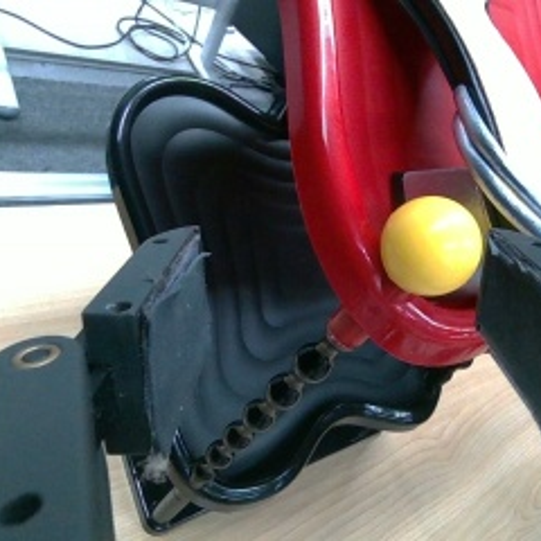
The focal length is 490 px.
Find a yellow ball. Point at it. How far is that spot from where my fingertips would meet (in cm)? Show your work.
Where the fingertips would meet: at (355, 303), depth ≈ 11.4 cm
Yellow ball: at (431, 240), depth ≈ 14.6 cm
Forward = object depth − fingertip depth = 14.6 − 11.4 = 3.2 cm
Right of the fingertips ≈ 2.6 cm
Down from the fingertips ≈ -1.7 cm
Total distance = √(forward² + right² + down²) = √(3.2² + 2.6² + (-1.7)²) = 4.5 cm
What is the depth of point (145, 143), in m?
0.329
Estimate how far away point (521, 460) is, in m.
0.615
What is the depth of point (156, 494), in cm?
37.3
